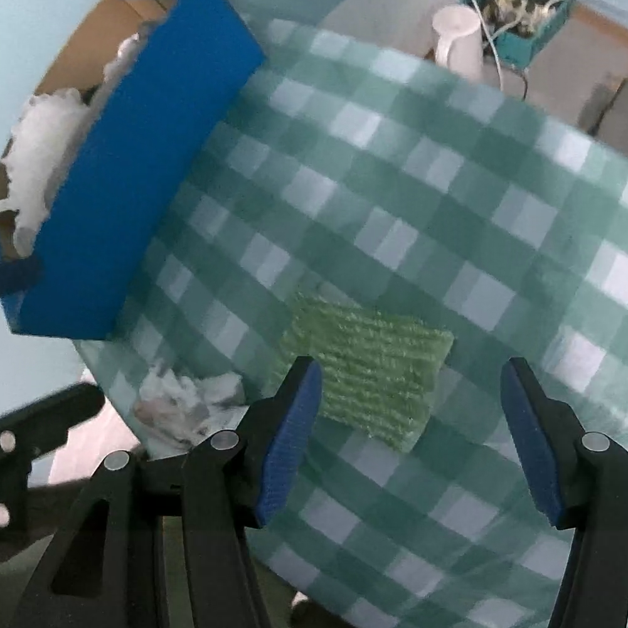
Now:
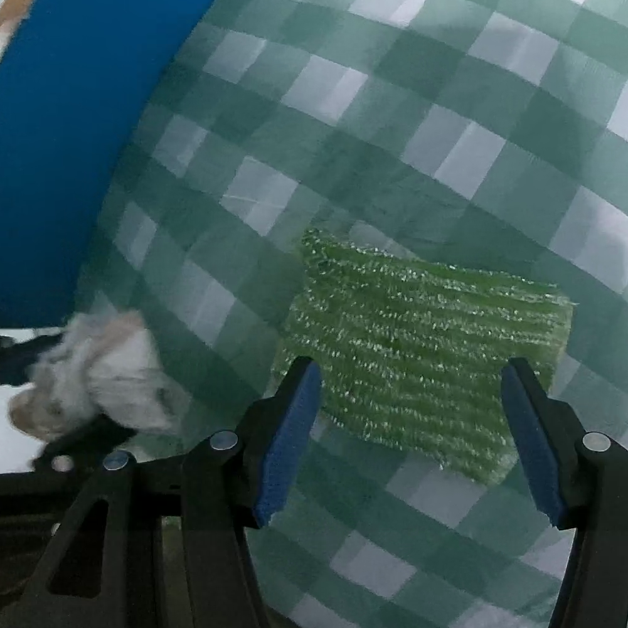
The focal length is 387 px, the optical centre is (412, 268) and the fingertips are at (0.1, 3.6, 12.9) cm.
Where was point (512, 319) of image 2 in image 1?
[412, 344]
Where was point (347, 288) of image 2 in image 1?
[317, 323]
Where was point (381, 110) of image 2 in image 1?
[343, 209]
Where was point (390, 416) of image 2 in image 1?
[340, 402]
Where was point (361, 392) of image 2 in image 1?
[324, 386]
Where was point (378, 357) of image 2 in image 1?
[333, 364]
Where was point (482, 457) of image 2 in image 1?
[396, 431]
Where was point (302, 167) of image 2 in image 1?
[292, 244]
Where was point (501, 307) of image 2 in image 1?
[406, 337]
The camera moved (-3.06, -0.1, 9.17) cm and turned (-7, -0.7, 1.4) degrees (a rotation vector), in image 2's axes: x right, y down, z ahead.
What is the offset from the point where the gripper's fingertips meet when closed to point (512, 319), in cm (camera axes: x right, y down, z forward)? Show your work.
In image 1: (412, 344)
Lens distortion: small
Without the rotation = (412, 344) rotated by (7, 0.7, -1.4) degrees = (418, 296)
Shift in x = 418 - 512 = -94 px
Pixels from centre = 418 - 412 = 6 px
Depth = (focal length × move right - pixels from centre × move ahead) / shift = (387 × (-3.06) - 6 × 9.17) / (-94) = (-1184.22 - 55.02) / (-94) = -1239.24 / (-94) = 13.2 cm
Right of the camera = (x - centre x) × depth / focal length = (512 - 412) × 13.2 / 387 = 3.4 cm
Down from the camera = (y - centre y) × depth / focal length = (319 - 268) × 13.2 / 387 = 1.7 cm
Offset = (right, down, depth) - fingertips = (3.4, 1.7, 13.2) - (0.1, 3.6, 12.9) = (3.3, -1.9, 0.3) cm
Is that point where the fingertips would close? maybe
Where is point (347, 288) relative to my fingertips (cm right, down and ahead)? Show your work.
In image 1: (317, 323)
Lens distortion: too large to triangulate
Depth by eye ≈ 14.1 cm
Right of the camera = (x - centre x) × depth / focal length = (347 - 412) × 14.1 / 387 = -2.4 cm
Down from the camera = (y - centre y) × depth / focal length = (288 - 268) × 14.1 / 387 = 0.7 cm
Offset = (right, down, depth) - fingertips = (-2.4, 0.7, 14.1) - (0.1, 3.6, 12.9) = (-2.5, -2.9, 1.2) cm
Is that point where the fingertips would close? no
